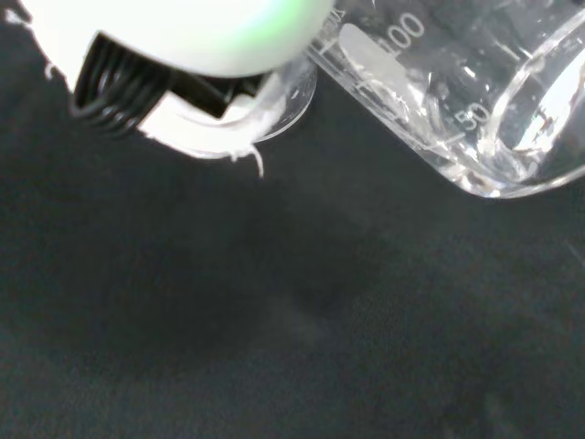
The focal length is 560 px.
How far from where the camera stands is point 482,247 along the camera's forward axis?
0.221m

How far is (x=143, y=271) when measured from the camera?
23.4cm

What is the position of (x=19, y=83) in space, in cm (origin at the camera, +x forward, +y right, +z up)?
(27.3, -13.3, 6.6)

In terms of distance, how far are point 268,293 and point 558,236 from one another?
115 millimetres

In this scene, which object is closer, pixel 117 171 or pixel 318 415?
pixel 318 415

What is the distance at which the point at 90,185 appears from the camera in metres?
0.250

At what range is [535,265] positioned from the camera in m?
0.216

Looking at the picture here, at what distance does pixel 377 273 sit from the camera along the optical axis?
0.729 ft

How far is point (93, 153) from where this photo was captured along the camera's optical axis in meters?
0.255

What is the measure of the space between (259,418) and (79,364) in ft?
0.248

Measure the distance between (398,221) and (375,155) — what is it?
0.031 meters

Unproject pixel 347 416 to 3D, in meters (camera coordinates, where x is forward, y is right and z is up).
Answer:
(0.206, 0.019, -0.072)

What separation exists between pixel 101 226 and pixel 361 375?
0.415 ft

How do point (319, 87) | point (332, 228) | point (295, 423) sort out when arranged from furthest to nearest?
point (319, 87), point (332, 228), point (295, 423)

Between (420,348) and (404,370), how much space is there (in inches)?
0.40

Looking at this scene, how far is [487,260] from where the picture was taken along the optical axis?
0.219 metres

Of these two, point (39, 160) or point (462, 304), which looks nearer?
point (462, 304)

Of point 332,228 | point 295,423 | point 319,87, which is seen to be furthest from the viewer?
point 319,87

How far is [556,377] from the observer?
7.97 inches

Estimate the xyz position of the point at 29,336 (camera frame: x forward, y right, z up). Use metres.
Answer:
(0.230, -0.108, -0.047)

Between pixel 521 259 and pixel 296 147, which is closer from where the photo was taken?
pixel 521 259

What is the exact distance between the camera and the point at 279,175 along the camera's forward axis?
0.791 ft

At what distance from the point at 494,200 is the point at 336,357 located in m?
0.089
